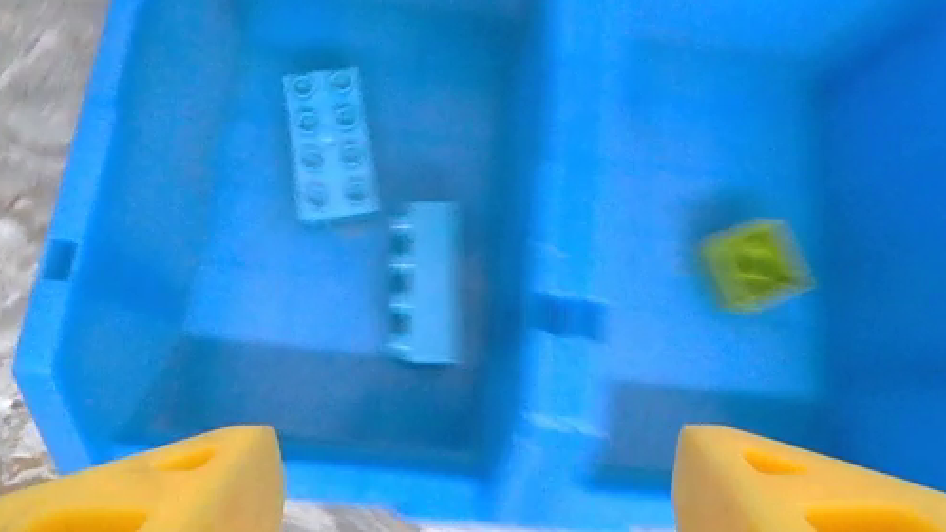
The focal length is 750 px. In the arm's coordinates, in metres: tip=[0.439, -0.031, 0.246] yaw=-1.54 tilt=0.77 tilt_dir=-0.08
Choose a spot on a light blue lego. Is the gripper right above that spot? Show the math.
Light blue lego: at (329, 130)
Spot straight below the gripper: (418, 444)
Error right in the image ≈ -0.042 m
Error up in the image ≈ 0.130 m
Image right, in the arm's axes = (cos(yaw), sin(yaw)) = (cos(-1.54), sin(-1.54)) = (0.031, -1.000)
Image up, in the arm's axes = (-sin(yaw), cos(yaw)) = (1.000, 0.031)
Move = error right × image right + error up × image up = -0.042 × (0.031, -1.000) + 0.130 × (1.000, 0.031) = (0.129, 0.046) m
New position = tip + move = (0.439, -0.031) + (0.129, 0.046) = (0.568, 0.015) m
Length of the move = √(0.129² + 0.046²) = 0.137 m
Lined up (within 0.02 m)? 0.137 ≥ 0.02, so no
